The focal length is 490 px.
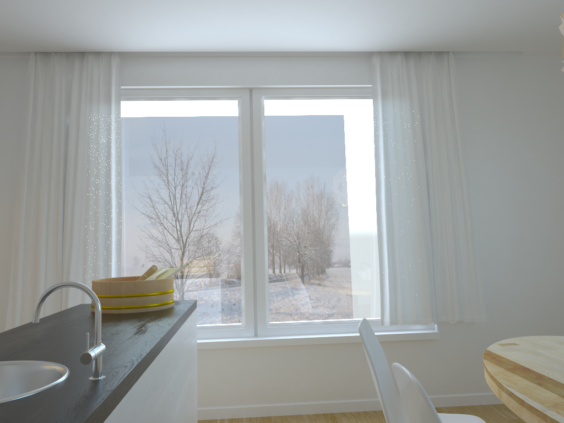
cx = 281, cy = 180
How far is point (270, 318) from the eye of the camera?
12.1 ft

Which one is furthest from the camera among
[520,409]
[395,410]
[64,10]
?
[64,10]

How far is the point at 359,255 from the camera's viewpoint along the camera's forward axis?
380cm

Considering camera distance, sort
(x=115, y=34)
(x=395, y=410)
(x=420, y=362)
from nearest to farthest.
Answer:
1. (x=395, y=410)
2. (x=115, y=34)
3. (x=420, y=362)

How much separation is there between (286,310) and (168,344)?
83.9 inches

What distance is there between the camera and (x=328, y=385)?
357cm

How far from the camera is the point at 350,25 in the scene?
3339mm

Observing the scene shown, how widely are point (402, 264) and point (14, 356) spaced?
2801mm

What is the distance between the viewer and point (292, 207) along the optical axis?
381 centimetres

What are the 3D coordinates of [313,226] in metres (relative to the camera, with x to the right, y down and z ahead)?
(0.24, 0.36, 3.80)

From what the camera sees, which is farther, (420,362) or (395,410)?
(420,362)

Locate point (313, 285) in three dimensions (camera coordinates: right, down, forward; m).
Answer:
(0.24, 0.81, 3.75)

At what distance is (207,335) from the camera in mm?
3615

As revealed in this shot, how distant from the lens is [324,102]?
12.9ft

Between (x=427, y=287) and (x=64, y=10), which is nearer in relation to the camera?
(x=64, y=10)

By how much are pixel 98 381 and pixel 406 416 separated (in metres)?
1.53

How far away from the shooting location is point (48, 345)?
1480mm

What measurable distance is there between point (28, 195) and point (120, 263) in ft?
2.73

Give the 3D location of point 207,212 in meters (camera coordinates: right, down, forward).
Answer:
(-0.58, 0.24, 3.76)

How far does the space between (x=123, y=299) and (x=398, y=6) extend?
2.37 metres

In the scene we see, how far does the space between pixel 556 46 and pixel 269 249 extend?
9.02ft

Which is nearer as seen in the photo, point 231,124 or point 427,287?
point 427,287

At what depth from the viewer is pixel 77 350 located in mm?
1388
